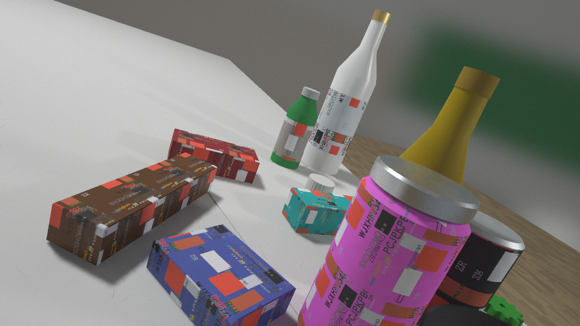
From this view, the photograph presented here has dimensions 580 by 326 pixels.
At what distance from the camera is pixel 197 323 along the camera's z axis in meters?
0.246

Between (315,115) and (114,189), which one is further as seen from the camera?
(315,115)

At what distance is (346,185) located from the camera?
657mm

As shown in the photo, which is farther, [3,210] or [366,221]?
[3,210]

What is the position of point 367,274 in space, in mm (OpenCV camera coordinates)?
(49, 71, 225)

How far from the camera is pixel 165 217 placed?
0.346 meters

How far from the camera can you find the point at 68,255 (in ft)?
0.875

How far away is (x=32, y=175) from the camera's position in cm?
34.1

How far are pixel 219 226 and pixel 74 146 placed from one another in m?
0.230

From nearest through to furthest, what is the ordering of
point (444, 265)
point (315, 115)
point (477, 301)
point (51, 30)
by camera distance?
point (444, 265) → point (477, 301) → point (315, 115) → point (51, 30)

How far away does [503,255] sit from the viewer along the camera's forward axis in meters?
0.311

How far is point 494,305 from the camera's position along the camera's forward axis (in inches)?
16.00

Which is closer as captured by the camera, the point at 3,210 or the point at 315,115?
the point at 3,210

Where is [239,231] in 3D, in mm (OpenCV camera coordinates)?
(-54, 74, 379)

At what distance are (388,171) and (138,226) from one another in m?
0.211

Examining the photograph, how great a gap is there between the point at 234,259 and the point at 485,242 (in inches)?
8.55

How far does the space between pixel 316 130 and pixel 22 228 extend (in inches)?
19.06

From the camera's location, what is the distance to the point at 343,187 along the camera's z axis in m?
0.636

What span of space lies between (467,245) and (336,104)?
374 millimetres

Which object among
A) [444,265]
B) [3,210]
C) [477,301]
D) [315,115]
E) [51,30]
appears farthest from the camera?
[51,30]

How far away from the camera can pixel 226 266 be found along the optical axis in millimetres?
276

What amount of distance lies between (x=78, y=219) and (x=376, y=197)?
211 millimetres

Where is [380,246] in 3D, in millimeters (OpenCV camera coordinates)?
(56, 52, 219)
